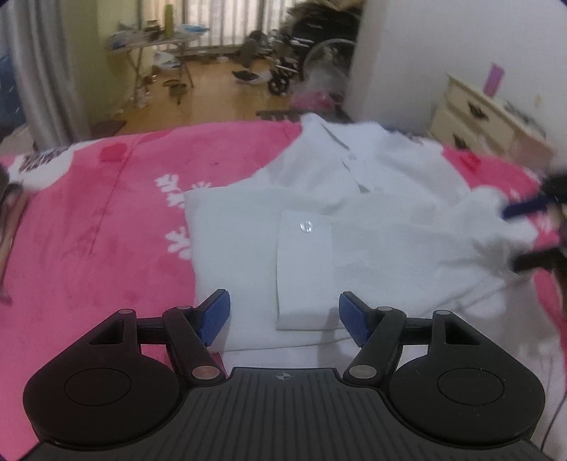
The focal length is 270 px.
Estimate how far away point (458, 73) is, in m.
1.011
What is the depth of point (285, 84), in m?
1.622
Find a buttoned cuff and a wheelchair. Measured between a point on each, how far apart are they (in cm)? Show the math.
Buttoned cuff: pixel (305, 270), depth ≈ 20.1 cm
Wheelchair: pixel (301, 60), depth ≈ 141.4 cm
Offset across the image ≈ 112.2 cm
Depth offset = 141.4 - 20.1 = 121.3 cm
Straight-line distance = sqrt(offset across the image^2 + depth offset^2) = sqrt(112.2^2 + 121.3^2) = 165.2 cm
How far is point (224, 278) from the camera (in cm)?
19.3
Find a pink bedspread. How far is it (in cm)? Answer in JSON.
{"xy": [99, 227], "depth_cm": 22.2}
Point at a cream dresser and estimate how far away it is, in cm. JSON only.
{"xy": [486, 117], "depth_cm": 78.7}
